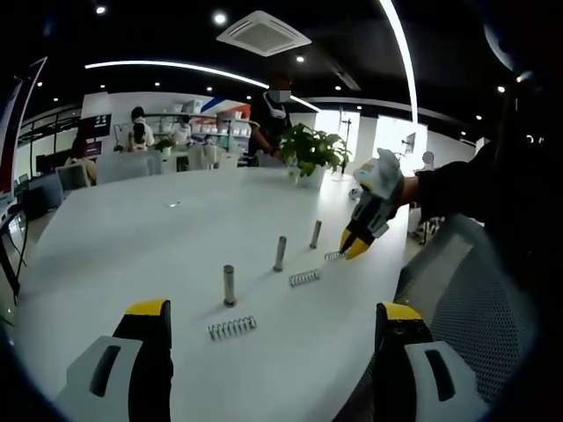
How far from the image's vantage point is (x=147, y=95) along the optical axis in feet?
8.777

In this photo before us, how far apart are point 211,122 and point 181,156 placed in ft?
6.108

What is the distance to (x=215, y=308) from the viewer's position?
20.2 centimetres

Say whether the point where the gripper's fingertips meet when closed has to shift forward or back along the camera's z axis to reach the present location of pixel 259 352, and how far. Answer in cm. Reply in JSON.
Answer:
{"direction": "forward", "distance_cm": 3.9}

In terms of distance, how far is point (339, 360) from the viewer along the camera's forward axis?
0.484ft

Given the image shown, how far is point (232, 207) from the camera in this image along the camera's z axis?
0.550 meters

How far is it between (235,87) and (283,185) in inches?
185.38

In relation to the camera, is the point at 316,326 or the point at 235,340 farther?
the point at 316,326

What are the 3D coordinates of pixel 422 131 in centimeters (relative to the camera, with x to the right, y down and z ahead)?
(361.9, -219.0, 328.6)

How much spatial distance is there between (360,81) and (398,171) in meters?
4.586

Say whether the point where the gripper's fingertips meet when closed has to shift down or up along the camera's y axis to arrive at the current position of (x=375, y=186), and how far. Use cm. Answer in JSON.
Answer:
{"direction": "up", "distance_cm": 10.8}

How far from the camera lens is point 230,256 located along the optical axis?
12.32 inches

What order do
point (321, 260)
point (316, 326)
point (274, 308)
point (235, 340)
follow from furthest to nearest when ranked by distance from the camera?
point (321, 260) > point (274, 308) > point (316, 326) > point (235, 340)

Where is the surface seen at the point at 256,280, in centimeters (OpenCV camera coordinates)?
(-3.3, 9.1, 26.5)

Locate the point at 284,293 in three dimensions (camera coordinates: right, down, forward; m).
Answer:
(0.008, 0.105, 0.246)

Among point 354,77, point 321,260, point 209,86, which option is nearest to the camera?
point 321,260

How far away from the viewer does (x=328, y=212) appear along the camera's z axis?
61.0 centimetres

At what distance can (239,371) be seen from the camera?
13.0cm

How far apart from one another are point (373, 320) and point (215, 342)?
0.655 ft

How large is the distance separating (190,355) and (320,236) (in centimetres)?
36.6

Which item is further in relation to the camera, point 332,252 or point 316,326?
point 332,252

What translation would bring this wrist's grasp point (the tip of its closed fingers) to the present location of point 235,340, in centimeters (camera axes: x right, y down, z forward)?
(-5.0, 7.2, 4.8)

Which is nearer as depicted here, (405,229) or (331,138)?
(405,229)

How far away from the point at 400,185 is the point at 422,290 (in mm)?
178

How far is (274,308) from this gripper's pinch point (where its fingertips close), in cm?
11.7

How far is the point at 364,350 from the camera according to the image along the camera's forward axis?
0.158 m

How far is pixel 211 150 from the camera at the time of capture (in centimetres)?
276.4
